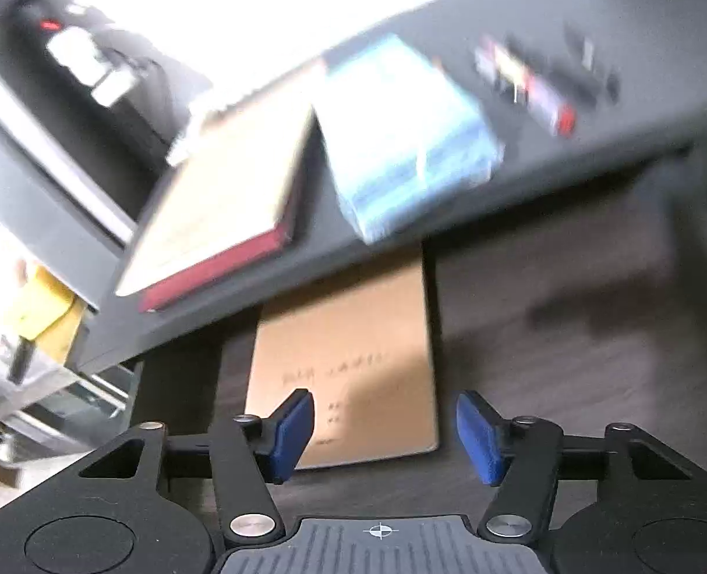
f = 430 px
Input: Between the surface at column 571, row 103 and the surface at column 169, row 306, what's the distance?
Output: Approximately 33.8 cm
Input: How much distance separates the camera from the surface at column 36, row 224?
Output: Approximately 57.1 cm
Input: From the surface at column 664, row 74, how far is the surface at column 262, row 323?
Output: Approximately 44.7 cm
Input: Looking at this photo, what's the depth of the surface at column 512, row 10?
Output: Approximately 37.5 cm
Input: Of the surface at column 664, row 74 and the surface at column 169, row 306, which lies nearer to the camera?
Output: The surface at column 664, row 74
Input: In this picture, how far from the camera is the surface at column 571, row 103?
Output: Approximately 23.5 cm
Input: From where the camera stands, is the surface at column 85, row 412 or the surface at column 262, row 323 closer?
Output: The surface at column 262, row 323
